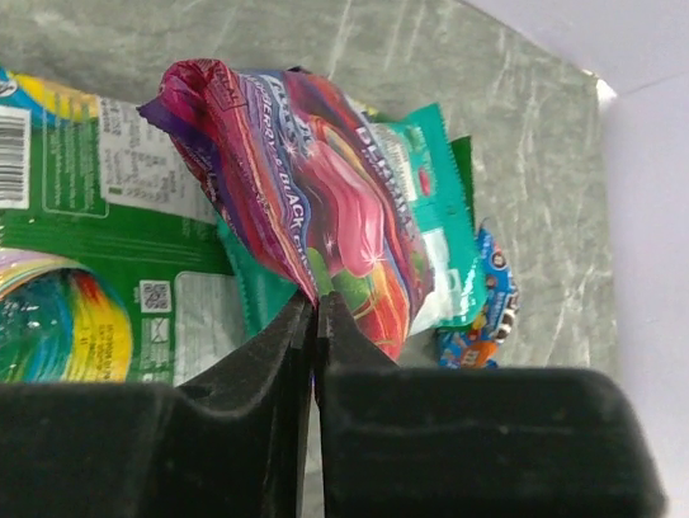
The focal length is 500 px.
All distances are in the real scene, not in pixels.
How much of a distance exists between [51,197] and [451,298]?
21.4 centimetres

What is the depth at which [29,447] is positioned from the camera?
0.031m

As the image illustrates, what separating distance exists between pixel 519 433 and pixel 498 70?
1.534 feet

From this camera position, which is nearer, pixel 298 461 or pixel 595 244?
pixel 298 461

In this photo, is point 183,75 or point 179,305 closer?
point 183,75

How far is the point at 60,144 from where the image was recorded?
16.9 cm

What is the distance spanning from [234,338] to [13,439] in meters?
0.179

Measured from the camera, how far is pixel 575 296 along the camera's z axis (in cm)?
47.6

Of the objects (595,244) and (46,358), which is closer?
(46,358)

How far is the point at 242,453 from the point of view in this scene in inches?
1.92

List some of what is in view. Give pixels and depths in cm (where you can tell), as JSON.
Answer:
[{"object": "teal packet", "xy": [437, 245]}, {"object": "green packet", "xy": [76, 231], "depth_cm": 16.6}, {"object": "purple packet", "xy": [305, 193]}, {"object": "blue wrapped candy", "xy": [487, 307], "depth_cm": 33.9}]

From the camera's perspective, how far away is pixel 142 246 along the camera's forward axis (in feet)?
0.598

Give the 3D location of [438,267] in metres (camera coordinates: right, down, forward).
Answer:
(0.054, 0.005, 0.287)

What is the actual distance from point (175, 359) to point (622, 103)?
593 mm

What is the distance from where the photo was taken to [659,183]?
21.12 inches

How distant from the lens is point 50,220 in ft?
0.530

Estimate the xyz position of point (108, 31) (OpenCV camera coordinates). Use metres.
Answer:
(-0.123, -0.119, 0.252)

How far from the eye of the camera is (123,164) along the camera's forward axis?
18.1 centimetres
